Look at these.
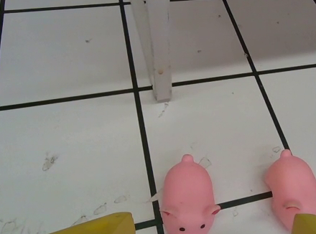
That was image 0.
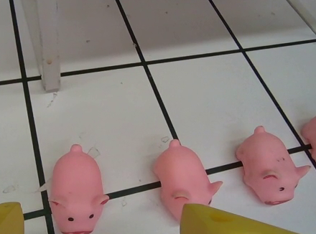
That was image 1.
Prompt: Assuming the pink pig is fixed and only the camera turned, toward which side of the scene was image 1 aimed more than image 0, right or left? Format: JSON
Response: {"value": "right"}

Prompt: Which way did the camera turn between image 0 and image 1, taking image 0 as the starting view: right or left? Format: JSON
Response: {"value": "right"}

